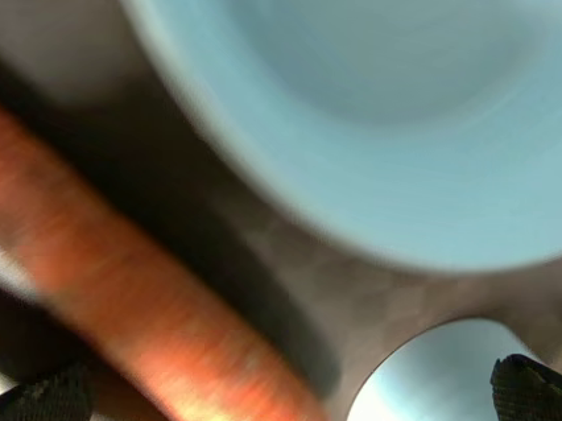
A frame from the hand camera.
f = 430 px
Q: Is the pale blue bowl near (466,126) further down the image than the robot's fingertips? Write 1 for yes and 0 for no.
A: 0
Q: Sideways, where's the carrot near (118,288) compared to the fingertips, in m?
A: left 0.034 meters
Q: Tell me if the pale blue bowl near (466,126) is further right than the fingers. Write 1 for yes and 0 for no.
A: 1
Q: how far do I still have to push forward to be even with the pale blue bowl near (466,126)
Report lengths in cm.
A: 4.0 centimeters
